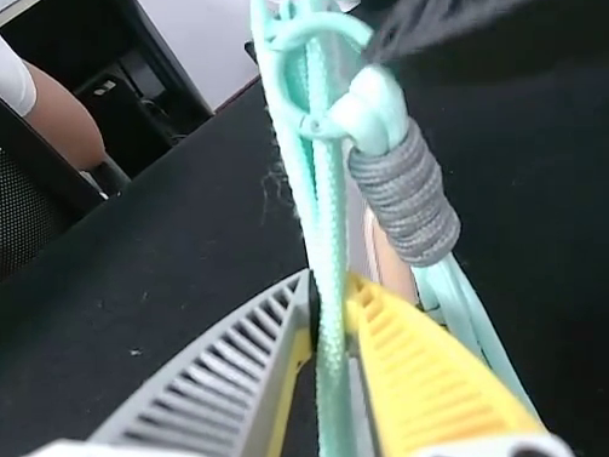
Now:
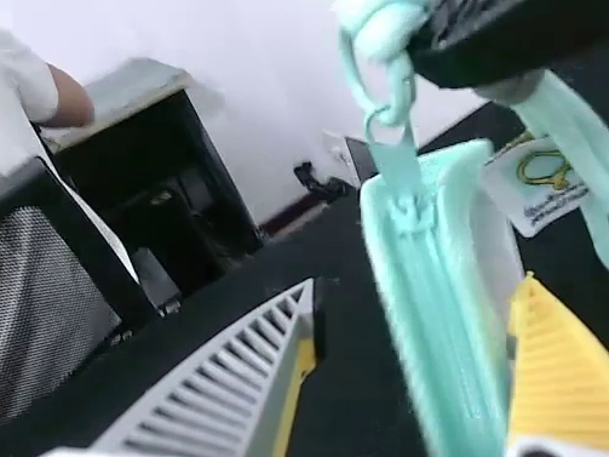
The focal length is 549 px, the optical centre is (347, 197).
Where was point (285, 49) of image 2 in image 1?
out of view
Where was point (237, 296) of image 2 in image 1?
[183, 174]
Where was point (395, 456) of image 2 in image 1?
hidden
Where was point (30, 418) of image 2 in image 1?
out of view
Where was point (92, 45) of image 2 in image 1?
out of view
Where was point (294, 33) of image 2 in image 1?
out of view
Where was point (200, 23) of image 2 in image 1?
out of view
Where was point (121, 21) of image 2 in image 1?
out of view
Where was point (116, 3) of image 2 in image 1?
out of view
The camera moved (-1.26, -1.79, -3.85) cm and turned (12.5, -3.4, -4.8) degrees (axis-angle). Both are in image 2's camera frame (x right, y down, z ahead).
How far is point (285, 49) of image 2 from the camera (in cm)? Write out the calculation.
Match in image 1: out of view, so can't triangulate
Estimated depth ~ 166.2 cm
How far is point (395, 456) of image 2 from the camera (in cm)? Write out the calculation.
Match in image 1: hidden, so can't triangulate
Estimated depth ~ 33.0 cm
